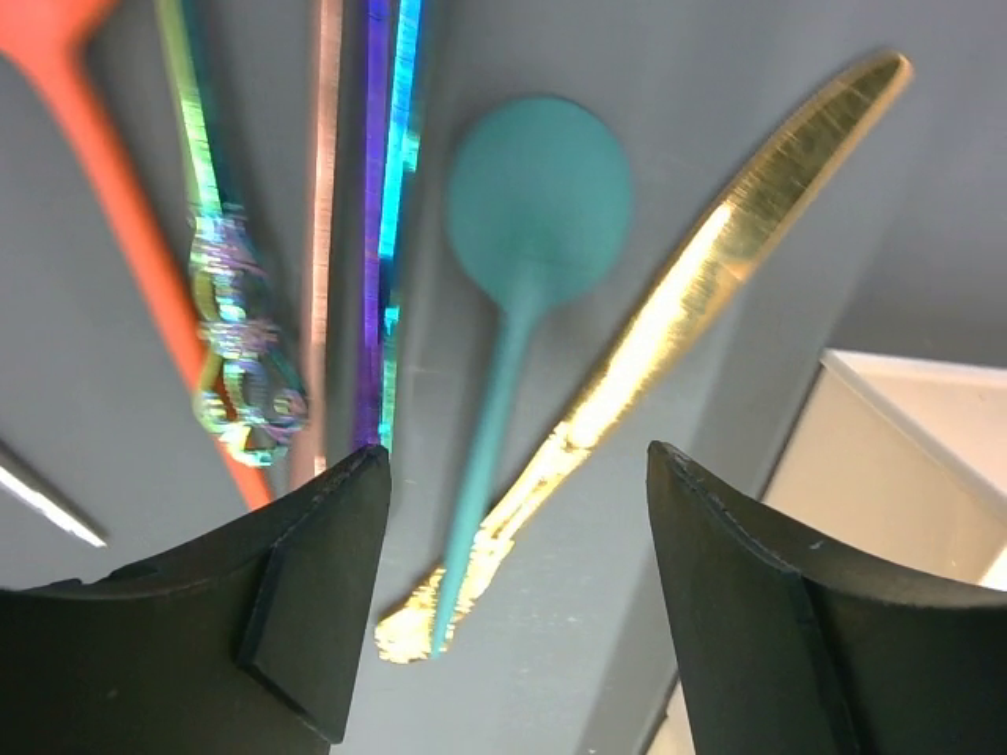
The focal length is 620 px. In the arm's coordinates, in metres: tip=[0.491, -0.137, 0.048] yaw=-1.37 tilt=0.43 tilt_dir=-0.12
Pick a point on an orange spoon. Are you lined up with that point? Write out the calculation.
Orange spoon: pixel (96, 143)
Spot straight below the gripper: (507, 424)
Gap right in the picture ≈ -0.080 m
Gap up in the picture ≈ 0.073 m
Picture right, in the arm's axes = (cos(yaw), sin(yaw)) = (cos(-1.37), sin(-1.37)) = (0.199, -0.980)
Picture up, in the arm's axes = (-sin(yaw), cos(yaw)) = (0.980, 0.199)
Move = gap right * picture right + gap up * picture up = -0.080 * (0.199, -0.980) + 0.073 * (0.980, 0.199) = (0.056, 0.093) m
Goal = tip + move = (0.491, -0.137) + (0.056, 0.093) = (0.547, -0.044) m
Distance to move = sqrt(0.056^2 + 0.093^2) = 0.109 m
Lined up (within 0.02 m)? 0.109 >= 0.02, so no
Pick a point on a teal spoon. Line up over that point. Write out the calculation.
Teal spoon: pixel (535, 203)
Spot straight below the gripper: (507, 424)
Gap right in the picture ≈ 0.007 m
Gap up in the picture ≈ 0.058 m
Picture right, in the arm's axes = (cos(yaw), sin(yaw)) = (cos(-1.37), sin(-1.37)) = (0.199, -0.980)
Picture up, in the arm's axes = (-sin(yaw), cos(yaw)) = (0.980, 0.199)
Move = gap right * picture right + gap up * picture up = 0.007 * (0.199, -0.980) + 0.058 * (0.980, 0.199) = (0.058, 0.005) m
Goal = tip + move = (0.491, -0.137) + (0.058, 0.005) = (0.549, -0.132) m
Distance to move = sqrt(0.058^2 + 0.005^2) = 0.058 m
Lined up before the move (within 0.02 m)? 0.058 >= 0.02, so no
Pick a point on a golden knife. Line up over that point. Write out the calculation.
Golden knife: pixel (702, 291)
Spot straight below the gripper: (507, 424)
Gap right in the picture ≈ 0.051 m
Gap up in the picture ≈ 0.032 m
Picture right, in the arm's axes = (cos(yaw), sin(yaw)) = (cos(-1.37), sin(-1.37)) = (0.199, -0.980)
Picture up, in the arm's axes = (-sin(yaw), cos(yaw)) = (0.980, 0.199)
Move = gap right * picture right + gap up * picture up = 0.051 * (0.199, -0.980) + 0.032 * (0.980, 0.199) = (0.042, -0.044) m
Goal = tip + move = (0.491, -0.137) + (0.042, -0.044) = (0.533, -0.181) m
Distance to move = sqrt(0.042^2 + (-0.044)^2) = 0.061 m
Lined up before the move (within 0.02 m)? 0.061 >= 0.02, so no
